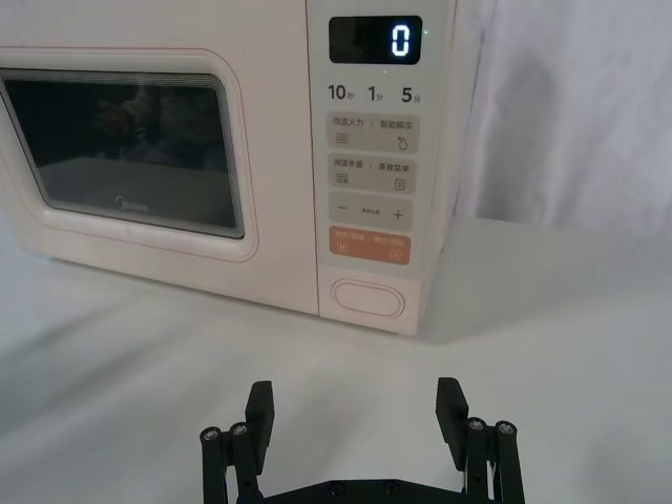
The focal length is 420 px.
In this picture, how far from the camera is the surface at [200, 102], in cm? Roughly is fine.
Roughly 29 centimetres.
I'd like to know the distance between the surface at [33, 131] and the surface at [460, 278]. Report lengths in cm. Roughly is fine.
Roughly 41 centimetres.
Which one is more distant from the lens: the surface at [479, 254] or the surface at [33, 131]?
The surface at [479, 254].
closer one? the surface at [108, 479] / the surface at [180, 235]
The surface at [108, 479].
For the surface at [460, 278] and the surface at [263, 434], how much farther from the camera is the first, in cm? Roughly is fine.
Roughly 26 centimetres.
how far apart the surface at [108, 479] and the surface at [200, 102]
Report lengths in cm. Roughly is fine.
Roughly 24 centimetres.
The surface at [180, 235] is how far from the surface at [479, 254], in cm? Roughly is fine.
Roughly 31 centimetres.
